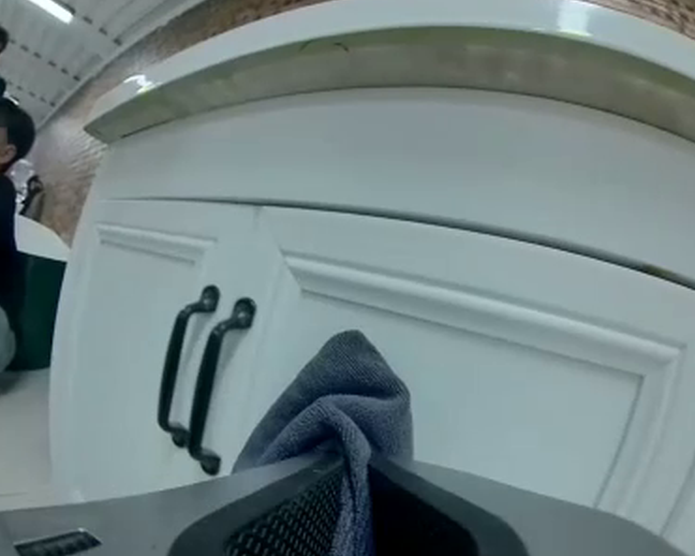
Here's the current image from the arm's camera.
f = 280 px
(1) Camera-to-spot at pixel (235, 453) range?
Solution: Approximately 6.2 inches.
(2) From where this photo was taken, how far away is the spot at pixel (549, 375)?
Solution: Approximately 4.3 inches.
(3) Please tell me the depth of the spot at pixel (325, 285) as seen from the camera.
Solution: Approximately 6.3 inches.
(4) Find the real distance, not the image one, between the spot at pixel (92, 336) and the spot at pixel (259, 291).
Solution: Approximately 10.0 inches.
